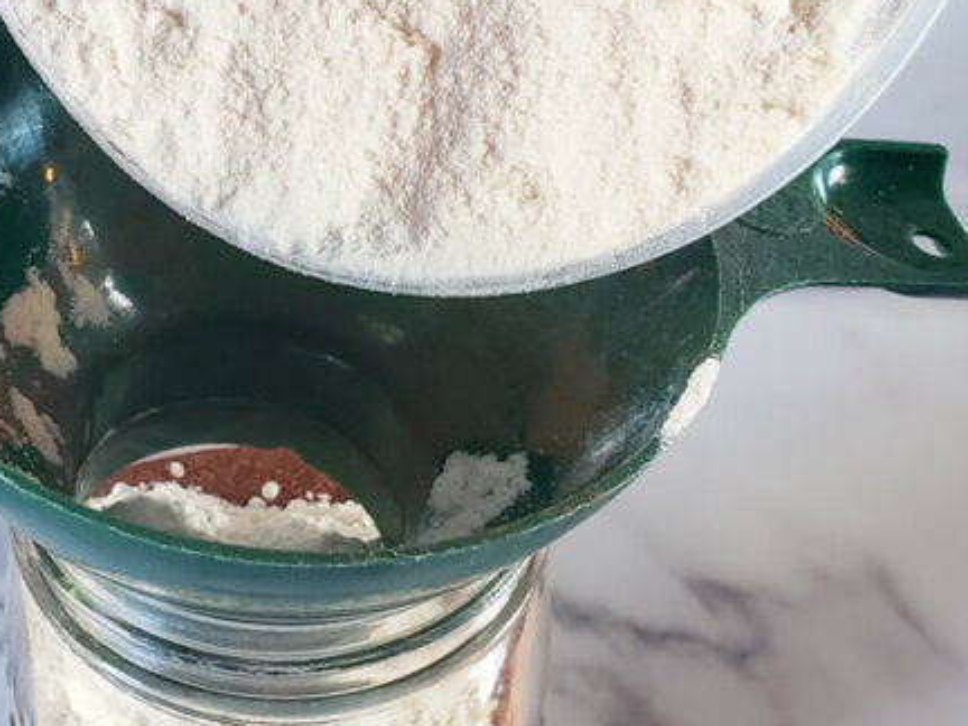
Q: I want to know how far the glass jar neck is from the camera. Write numbers in words.
A: eighteen inches
Q: Depth reading at point column 825, row 81? Write numbers in words.
A: seventeen inches
Q: depth of point column 576, row 382
Write numbers in words.
A: nineteen inches
